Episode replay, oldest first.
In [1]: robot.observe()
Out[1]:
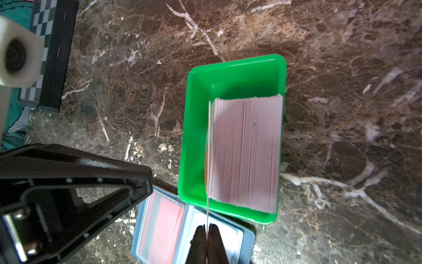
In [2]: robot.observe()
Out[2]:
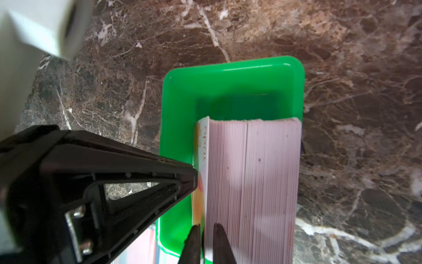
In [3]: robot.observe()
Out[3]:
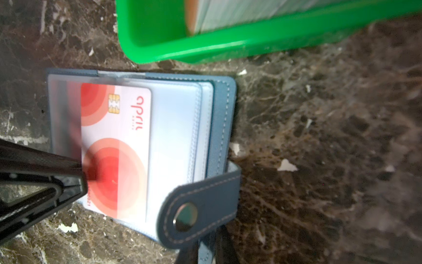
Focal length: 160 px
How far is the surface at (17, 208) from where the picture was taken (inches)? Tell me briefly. It's roughly 3.6 inches from the lens.
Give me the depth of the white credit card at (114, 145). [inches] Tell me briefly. The camera is 4.2 inches from the white credit card at (114, 145).
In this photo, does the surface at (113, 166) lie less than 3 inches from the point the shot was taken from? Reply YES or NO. NO
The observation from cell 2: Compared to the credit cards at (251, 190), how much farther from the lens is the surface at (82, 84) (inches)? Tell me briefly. I'd say 5.1 inches.
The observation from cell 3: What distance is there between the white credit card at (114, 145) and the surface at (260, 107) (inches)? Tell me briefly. Somewhere around 3.7 inches.
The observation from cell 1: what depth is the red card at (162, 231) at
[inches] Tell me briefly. The red card at (162, 231) sits about 8.1 inches away.
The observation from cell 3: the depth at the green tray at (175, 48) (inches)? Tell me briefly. Looks like 2.2 inches.
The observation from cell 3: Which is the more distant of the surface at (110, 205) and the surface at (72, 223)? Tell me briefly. That would be the surface at (72, 223).
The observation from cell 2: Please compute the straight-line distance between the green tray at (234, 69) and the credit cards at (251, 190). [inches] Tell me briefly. About 2.9 inches, straight-line.
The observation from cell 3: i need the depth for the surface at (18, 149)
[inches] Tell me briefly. Roughly 3.8 inches from the viewpoint.
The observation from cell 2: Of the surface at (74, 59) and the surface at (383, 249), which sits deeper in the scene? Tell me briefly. I'd go with the surface at (74, 59).
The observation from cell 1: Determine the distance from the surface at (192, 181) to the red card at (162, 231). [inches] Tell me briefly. Estimated: 3.4 inches.
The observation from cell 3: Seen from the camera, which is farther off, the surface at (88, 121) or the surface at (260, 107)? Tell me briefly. I think the surface at (88, 121).
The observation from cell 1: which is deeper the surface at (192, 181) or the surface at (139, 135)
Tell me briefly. Farther: the surface at (139, 135)
